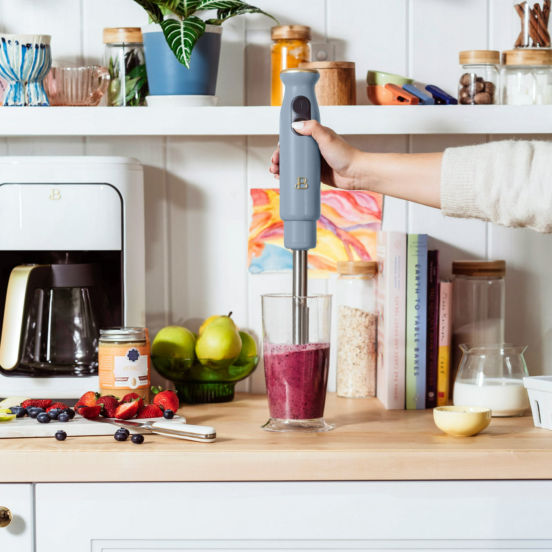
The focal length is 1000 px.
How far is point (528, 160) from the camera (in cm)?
110.6
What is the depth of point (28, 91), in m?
1.339
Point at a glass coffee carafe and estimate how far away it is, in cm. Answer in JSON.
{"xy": [63, 322], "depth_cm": 133.7}
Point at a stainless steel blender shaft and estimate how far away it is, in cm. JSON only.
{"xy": [300, 298], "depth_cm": 117.4}
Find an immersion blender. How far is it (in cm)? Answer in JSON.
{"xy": [299, 184], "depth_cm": 115.9}
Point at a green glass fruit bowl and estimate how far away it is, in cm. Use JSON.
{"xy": [204, 377], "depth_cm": 134.3}
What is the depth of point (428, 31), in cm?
144.3
